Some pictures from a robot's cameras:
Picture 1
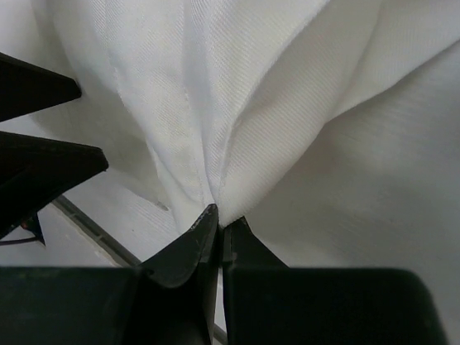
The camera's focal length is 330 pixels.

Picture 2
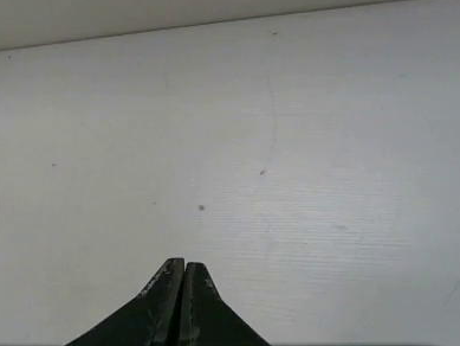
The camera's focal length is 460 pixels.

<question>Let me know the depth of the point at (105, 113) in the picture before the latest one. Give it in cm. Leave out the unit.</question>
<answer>26.3</answer>
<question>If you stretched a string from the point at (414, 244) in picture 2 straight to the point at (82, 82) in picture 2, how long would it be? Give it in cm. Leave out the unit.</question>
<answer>43.0</answer>
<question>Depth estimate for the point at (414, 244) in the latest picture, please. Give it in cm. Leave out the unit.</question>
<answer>42.0</answer>
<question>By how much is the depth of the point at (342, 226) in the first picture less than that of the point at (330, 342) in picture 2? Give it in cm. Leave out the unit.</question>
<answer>24.4</answer>
